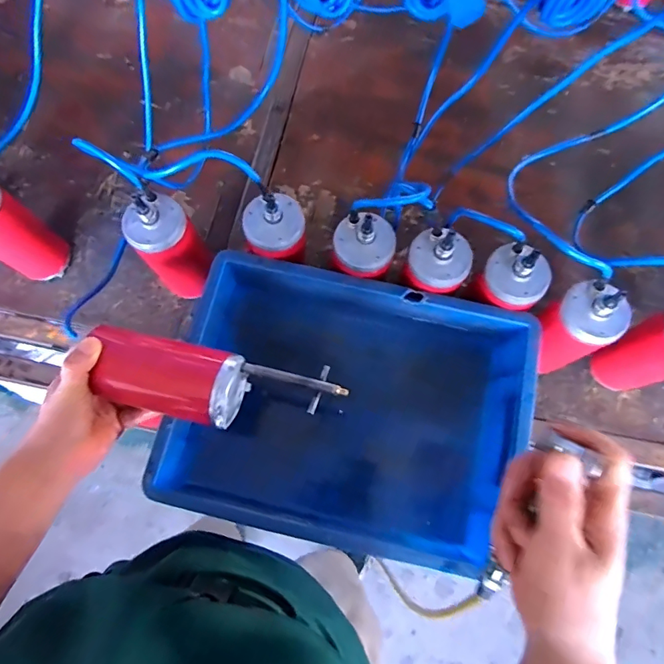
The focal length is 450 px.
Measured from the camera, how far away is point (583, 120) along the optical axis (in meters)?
0.74

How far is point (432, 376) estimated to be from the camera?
641mm

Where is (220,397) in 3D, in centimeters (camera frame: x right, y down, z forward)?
(-10.8, 6.3, 43.5)

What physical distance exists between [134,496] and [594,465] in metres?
1.34

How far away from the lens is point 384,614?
1226 mm

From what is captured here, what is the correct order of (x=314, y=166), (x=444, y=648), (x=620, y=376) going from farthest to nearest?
(x=444, y=648) → (x=314, y=166) → (x=620, y=376)

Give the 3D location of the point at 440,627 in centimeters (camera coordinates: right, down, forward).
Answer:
(29.5, 80.0, 122.2)

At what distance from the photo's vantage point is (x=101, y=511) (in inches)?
51.41

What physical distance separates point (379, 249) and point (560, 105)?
1.605ft

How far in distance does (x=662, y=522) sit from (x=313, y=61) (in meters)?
1.52

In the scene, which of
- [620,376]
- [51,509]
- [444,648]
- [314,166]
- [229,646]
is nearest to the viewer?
[229,646]

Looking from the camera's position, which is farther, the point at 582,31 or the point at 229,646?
the point at 582,31

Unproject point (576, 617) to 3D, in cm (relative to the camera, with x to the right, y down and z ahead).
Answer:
(15.5, 18.1, 28.7)

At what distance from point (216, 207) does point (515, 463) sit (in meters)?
0.59

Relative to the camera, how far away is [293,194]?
2.402ft

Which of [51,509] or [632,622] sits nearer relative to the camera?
[51,509]

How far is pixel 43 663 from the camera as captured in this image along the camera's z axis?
0.872 ft

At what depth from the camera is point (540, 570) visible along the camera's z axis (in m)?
0.30

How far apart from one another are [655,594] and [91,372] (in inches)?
63.19

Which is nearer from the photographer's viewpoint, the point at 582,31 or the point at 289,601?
the point at 289,601

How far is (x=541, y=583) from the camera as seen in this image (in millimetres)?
298

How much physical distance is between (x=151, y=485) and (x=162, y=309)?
11.33 inches

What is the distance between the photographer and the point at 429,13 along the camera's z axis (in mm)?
442
